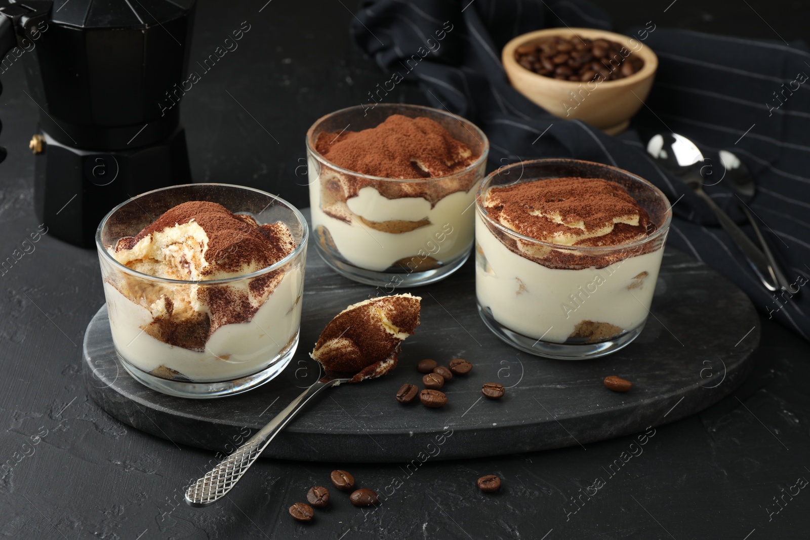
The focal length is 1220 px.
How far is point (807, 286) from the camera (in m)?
0.613
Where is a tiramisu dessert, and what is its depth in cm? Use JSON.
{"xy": [198, 304], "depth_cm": 48.6}
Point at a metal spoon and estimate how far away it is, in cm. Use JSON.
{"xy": [249, 451], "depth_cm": 49.1}
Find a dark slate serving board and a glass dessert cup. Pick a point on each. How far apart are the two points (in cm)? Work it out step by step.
Dark slate serving board: pixel (472, 422), depth ≈ 51.0 cm
Glass dessert cup: pixel (194, 300), depth ≈ 48.6 cm
Gap in the image plane ≈ 12.3 cm
Depth gap = 51.0 − 48.6 = 2.4 cm
Distance = √(gap in the image plane² + depth gap²) = √(12.3² + 2.4²) = 12.5 cm
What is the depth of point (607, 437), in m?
0.525
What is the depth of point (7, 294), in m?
0.594
